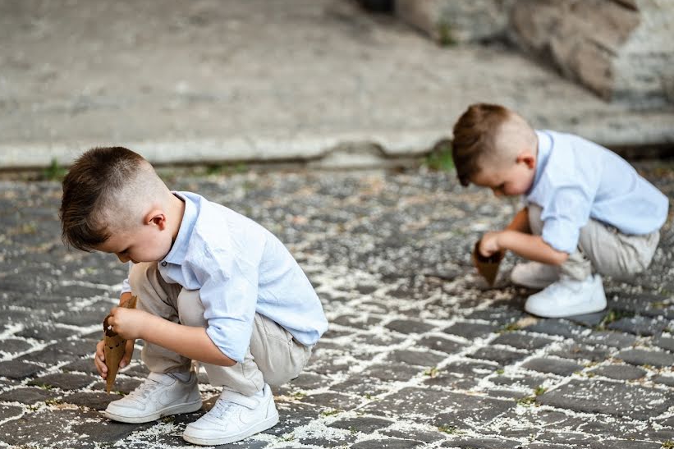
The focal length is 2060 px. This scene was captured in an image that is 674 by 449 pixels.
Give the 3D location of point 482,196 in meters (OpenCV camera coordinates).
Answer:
(0.73, -0.14, 10.35)

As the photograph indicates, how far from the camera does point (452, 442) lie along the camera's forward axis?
5559 mm

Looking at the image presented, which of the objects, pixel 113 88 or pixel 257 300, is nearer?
pixel 257 300

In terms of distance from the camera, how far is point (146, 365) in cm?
594

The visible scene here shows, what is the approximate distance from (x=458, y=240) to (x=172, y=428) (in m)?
3.67

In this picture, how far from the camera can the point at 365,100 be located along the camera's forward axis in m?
12.4

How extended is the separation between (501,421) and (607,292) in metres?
2.18

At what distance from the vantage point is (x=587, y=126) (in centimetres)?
1160

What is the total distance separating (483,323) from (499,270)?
112 cm

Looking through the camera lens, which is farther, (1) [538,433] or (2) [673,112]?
(2) [673,112]

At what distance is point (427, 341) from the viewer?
7.12m

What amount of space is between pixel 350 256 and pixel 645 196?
166 cm

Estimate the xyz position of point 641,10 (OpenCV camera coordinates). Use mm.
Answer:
(1737, -1222, 11768)

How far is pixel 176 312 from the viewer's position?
556 cm

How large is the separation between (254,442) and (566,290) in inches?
90.5

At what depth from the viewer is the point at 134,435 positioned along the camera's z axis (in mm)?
5583

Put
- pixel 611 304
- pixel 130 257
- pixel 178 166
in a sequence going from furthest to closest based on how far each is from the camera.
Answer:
1. pixel 178 166
2. pixel 611 304
3. pixel 130 257

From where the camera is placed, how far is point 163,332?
514 cm

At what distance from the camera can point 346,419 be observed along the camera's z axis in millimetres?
5846

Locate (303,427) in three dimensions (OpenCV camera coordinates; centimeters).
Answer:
(-9, 56, 574)

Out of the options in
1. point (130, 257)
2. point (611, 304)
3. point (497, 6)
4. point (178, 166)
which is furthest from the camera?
point (497, 6)

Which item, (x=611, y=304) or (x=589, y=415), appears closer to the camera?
(x=589, y=415)

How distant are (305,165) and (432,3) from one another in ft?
11.0
